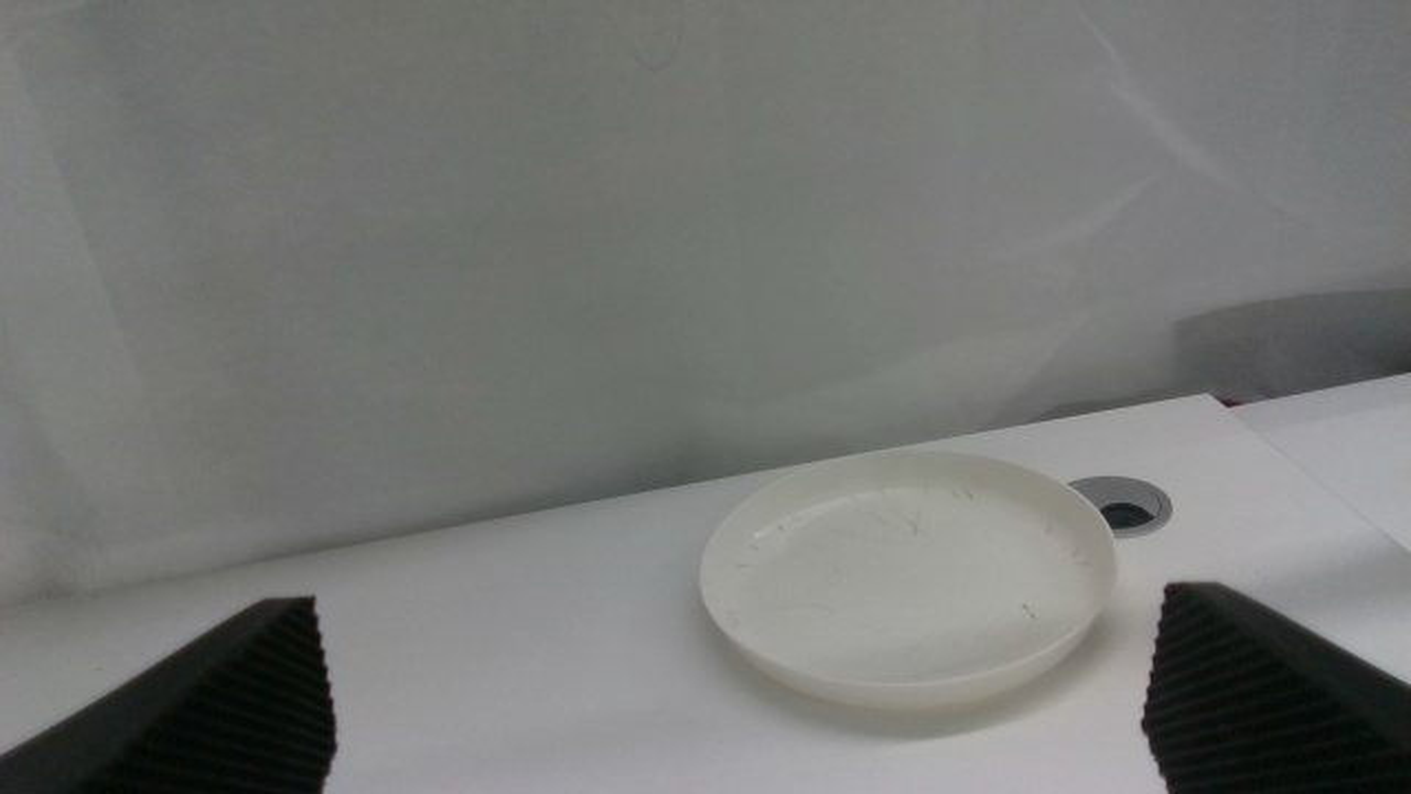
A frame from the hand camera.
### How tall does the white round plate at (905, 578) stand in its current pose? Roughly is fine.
I'd say 2 centimeters.

